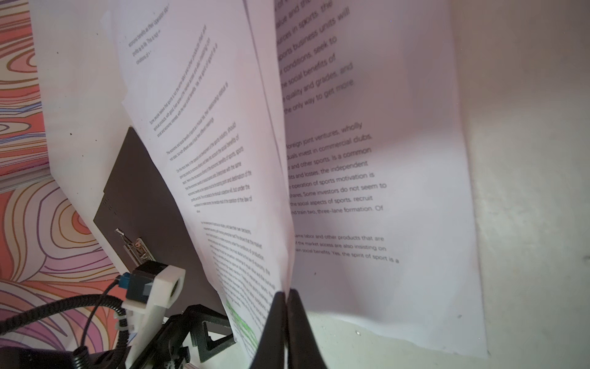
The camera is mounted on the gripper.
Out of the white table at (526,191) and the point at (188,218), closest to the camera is the white table at (526,191).
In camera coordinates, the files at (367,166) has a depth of 0.111m.
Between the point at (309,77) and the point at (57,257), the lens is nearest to the point at (309,77).
